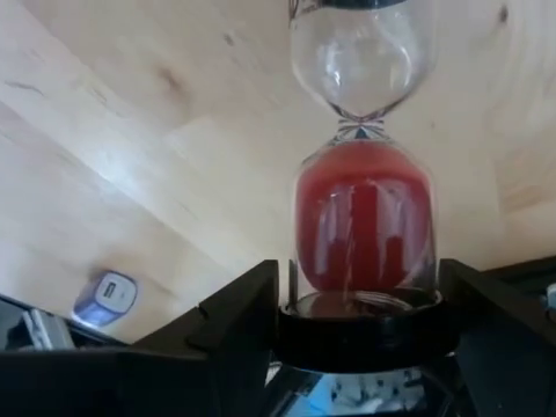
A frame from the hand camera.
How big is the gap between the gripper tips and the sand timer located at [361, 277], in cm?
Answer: It measures 2.3 cm.
